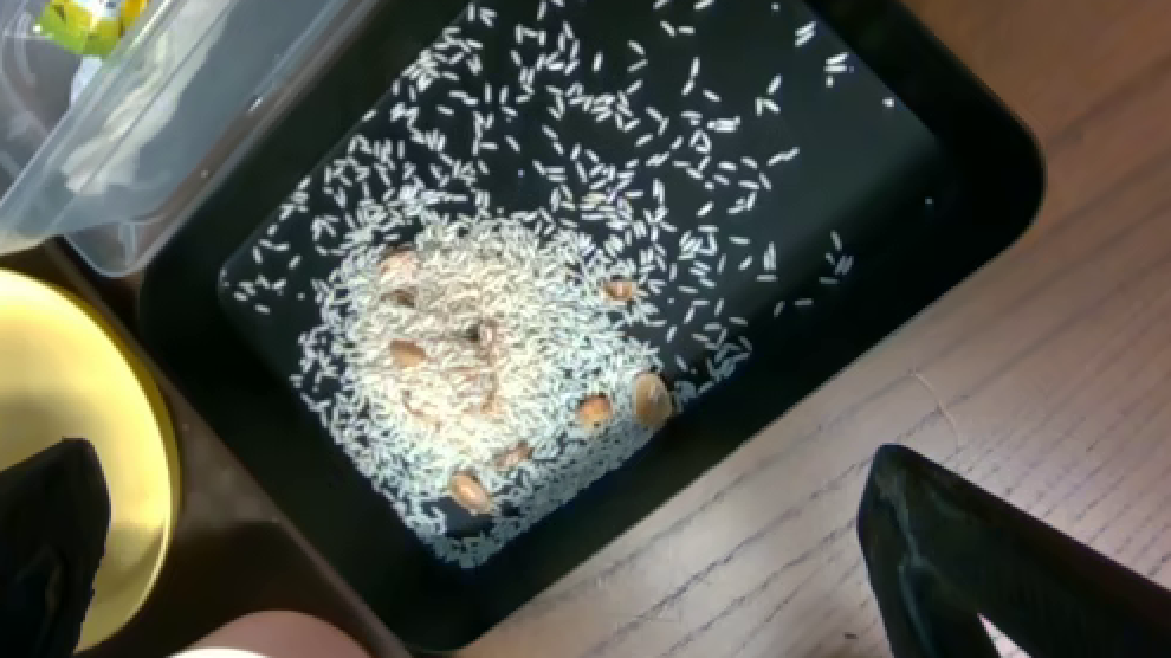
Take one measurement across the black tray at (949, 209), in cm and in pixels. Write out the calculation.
Actual size ≈ 20.4 cm
Opposite edges: (363, 30), (758, 428)
Apparent size = √((758 − 363)² + (428 − 30)²) = 561 px
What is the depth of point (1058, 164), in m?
0.24
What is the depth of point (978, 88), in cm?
22.6
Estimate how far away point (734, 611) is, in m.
0.29
